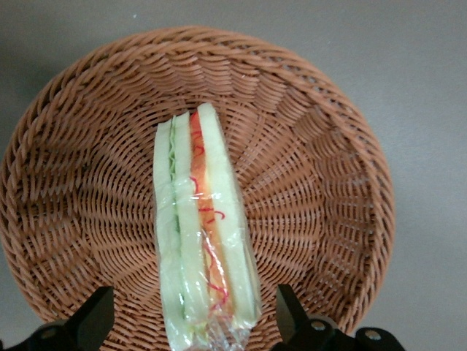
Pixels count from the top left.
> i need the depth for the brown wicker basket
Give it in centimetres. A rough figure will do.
around 25 cm
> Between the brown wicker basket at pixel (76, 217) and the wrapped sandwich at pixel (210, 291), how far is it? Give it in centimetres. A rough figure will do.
around 17 cm
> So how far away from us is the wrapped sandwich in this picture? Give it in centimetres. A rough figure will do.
around 14 cm
